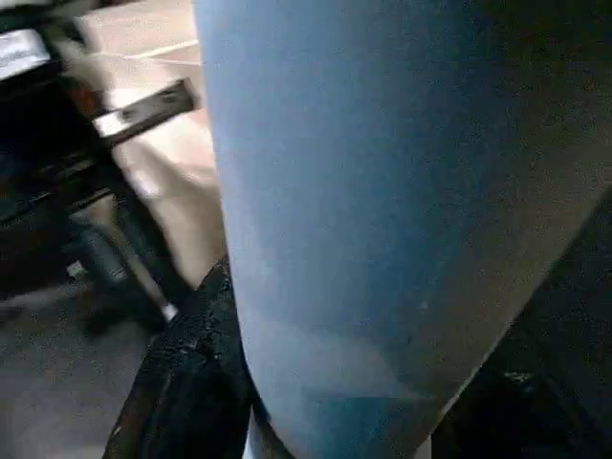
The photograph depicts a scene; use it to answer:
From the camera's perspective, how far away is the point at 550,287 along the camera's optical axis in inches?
8.87

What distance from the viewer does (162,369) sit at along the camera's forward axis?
0.206ft

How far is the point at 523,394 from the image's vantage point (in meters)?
0.064

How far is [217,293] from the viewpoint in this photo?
79 mm

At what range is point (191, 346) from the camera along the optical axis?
6.7 centimetres

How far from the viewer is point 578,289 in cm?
22.4

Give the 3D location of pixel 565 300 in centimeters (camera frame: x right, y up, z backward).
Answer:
(15.1, -4.0, -21.8)

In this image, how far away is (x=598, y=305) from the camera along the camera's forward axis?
216mm

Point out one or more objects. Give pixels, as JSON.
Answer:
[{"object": "tube", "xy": [363, 211]}]

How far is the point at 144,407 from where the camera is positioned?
58mm

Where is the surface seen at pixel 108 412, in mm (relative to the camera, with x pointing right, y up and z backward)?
(-86, -79, -165)
